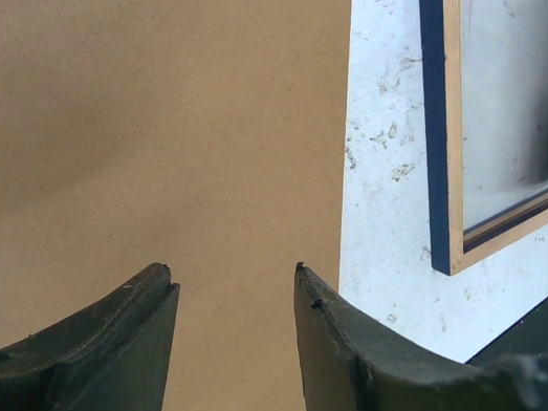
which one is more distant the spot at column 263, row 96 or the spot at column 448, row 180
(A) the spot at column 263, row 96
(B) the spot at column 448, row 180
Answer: B
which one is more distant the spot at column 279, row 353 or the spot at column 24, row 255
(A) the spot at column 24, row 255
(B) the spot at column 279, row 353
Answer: B
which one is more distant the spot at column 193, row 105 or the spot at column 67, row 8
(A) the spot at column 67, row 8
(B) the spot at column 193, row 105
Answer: B
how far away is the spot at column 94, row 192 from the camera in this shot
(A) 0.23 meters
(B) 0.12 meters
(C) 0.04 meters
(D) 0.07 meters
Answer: A
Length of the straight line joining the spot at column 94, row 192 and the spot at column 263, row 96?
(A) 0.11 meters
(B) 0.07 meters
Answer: A
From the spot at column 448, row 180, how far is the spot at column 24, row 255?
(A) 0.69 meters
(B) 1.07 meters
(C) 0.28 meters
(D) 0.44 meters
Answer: C
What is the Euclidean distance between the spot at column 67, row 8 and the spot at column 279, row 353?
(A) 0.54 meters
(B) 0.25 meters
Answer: B
